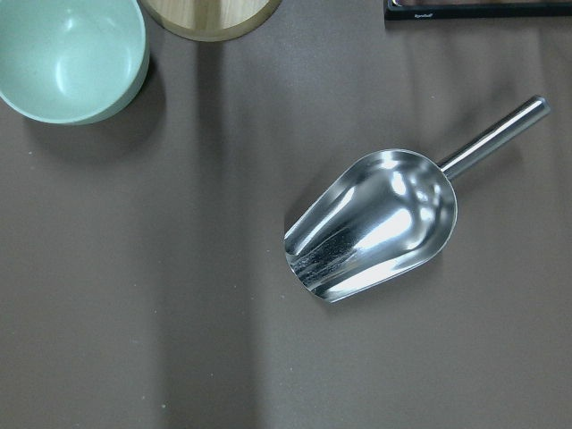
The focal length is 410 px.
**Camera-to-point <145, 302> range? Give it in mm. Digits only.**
370

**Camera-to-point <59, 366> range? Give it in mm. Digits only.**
370

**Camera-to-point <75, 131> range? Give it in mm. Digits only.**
383

